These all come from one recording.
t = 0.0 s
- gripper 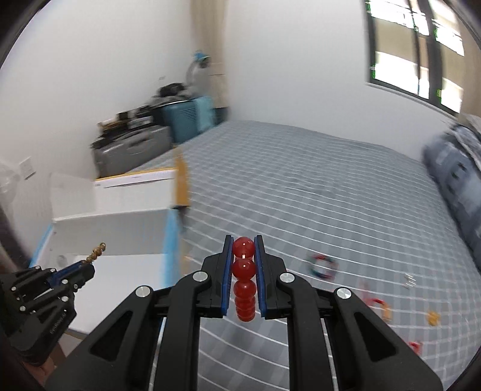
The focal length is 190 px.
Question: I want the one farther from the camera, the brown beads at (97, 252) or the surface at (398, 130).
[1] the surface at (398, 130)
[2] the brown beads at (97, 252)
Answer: [1] the surface at (398, 130)

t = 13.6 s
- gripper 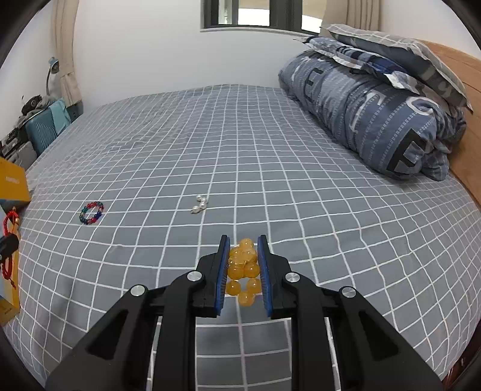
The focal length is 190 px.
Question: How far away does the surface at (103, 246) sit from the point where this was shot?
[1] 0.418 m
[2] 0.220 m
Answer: [2] 0.220 m

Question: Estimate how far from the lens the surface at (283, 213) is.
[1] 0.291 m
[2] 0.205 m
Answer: [1] 0.291 m

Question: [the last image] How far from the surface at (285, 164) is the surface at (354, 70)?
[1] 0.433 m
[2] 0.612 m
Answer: [1] 0.433 m

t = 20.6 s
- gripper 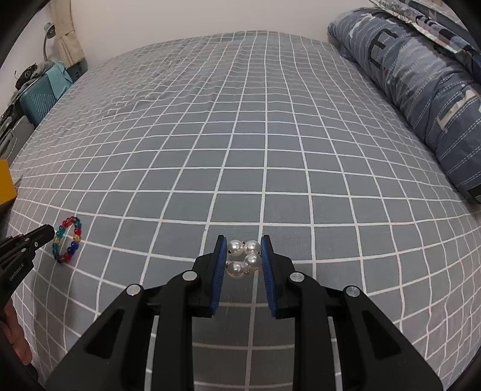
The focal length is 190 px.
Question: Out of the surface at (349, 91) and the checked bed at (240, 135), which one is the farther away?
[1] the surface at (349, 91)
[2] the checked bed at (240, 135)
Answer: [1] the surface at (349, 91)

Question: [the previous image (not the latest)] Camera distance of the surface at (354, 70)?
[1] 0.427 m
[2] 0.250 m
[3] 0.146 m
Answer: [1] 0.427 m

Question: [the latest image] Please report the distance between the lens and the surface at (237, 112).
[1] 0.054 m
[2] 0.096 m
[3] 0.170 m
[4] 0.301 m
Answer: [4] 0.301 m

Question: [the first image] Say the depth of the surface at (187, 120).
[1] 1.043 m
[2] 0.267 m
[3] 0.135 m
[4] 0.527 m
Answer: [1] 1.043 m

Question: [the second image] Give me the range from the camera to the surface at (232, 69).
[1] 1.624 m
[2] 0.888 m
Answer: [2] 0.888 m

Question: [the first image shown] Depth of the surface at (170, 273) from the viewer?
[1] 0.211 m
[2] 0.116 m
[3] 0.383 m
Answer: [1] 0.211 m

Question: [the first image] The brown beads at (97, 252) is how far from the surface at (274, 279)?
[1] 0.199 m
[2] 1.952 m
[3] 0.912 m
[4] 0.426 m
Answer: [1] 0.199 m

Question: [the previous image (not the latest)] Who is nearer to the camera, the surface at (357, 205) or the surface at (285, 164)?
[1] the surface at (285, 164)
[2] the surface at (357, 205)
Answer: [2] the surface at (357, 205)

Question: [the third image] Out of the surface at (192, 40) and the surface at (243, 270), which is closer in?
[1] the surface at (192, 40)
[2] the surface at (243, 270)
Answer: [2] the surface at (243, 270)

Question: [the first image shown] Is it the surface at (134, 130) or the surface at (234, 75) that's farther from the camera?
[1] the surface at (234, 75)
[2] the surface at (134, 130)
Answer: [1] the surface at (234, 75)

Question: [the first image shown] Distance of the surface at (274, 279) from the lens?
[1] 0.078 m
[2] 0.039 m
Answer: [1] 0.078 m

